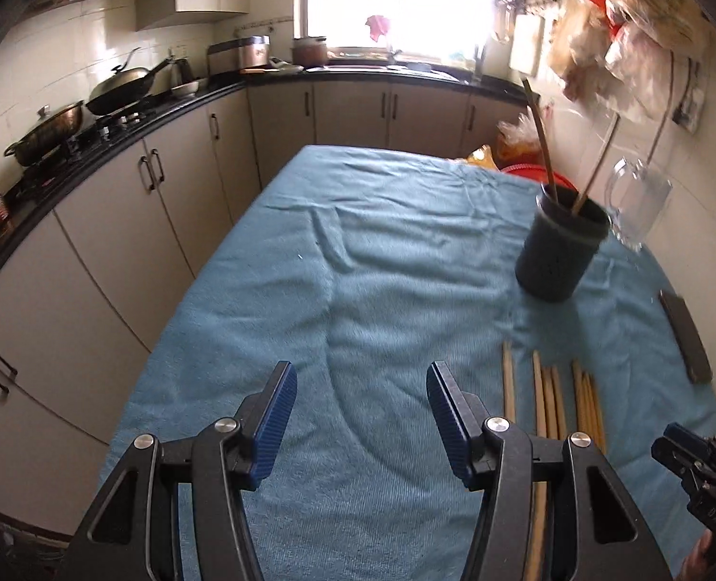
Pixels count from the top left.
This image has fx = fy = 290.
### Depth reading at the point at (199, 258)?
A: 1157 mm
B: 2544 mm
A

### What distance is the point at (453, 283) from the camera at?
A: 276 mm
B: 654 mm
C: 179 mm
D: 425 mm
A

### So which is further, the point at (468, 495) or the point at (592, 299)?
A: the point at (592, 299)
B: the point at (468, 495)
A

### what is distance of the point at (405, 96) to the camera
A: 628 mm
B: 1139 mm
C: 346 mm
B

